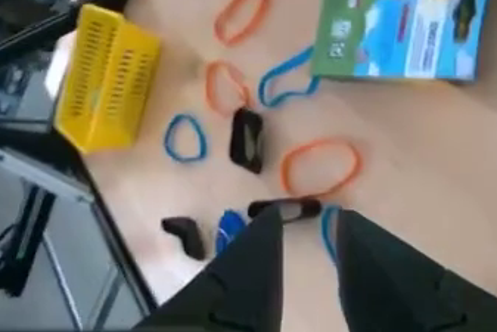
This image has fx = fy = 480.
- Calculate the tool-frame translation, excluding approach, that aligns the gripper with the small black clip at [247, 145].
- 0.029 meters left; 0.079 meters down.
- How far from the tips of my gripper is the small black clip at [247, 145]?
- 0.284 meters.
